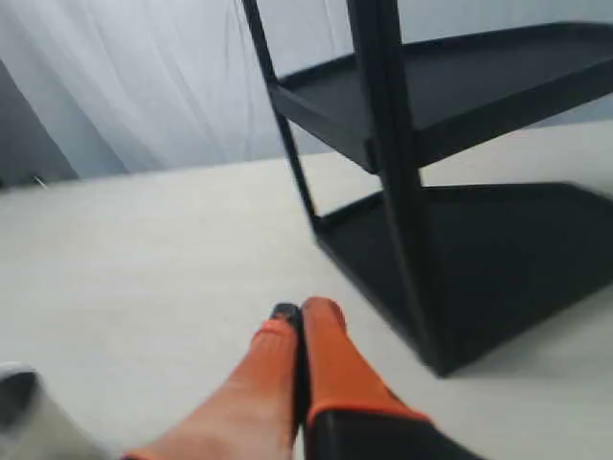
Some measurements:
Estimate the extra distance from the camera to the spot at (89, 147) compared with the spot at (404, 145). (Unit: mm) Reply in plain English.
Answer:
The spot at (89, 147) is farther from the camera than the spot at (404, 145) by 677 millimeters.
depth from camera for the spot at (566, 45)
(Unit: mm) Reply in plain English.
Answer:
From the lens, the spot at (566, 45) is about 350 millimeters away.
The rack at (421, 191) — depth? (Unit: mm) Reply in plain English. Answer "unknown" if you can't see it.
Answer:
The camera's distance to the rack at (421, 191) comes out to 267 millimeters.
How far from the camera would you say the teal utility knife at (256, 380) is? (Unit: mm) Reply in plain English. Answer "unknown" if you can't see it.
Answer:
unknown
